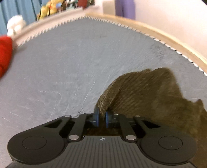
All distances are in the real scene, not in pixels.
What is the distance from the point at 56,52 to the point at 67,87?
0.767ft

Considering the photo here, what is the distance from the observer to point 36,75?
11.72 inches

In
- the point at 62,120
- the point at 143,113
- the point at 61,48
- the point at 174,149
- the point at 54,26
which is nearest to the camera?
the point at 174,149

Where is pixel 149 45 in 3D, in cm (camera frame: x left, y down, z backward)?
(-19.5, -17.8, -35.7)

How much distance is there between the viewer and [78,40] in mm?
440

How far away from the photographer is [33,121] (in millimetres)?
186

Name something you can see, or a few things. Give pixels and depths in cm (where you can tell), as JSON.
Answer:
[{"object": "red blanket", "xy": [5, 54]}, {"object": "pants", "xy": [149, 95], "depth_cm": 16.0}]

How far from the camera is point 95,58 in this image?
1.044ft

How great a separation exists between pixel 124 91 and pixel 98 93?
0.282 feet

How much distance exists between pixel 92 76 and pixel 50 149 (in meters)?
0.233

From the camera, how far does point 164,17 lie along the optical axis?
53.2 cm

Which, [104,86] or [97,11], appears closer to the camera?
[104,86]

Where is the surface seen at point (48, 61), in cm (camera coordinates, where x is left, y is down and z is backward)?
(22.7, -10.5, -34.5)

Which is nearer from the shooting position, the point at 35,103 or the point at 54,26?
the point at 35,103

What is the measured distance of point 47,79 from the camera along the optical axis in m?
0.275

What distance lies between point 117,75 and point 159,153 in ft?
0.761

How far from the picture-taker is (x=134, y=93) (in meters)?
0.157

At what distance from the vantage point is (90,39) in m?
0.434
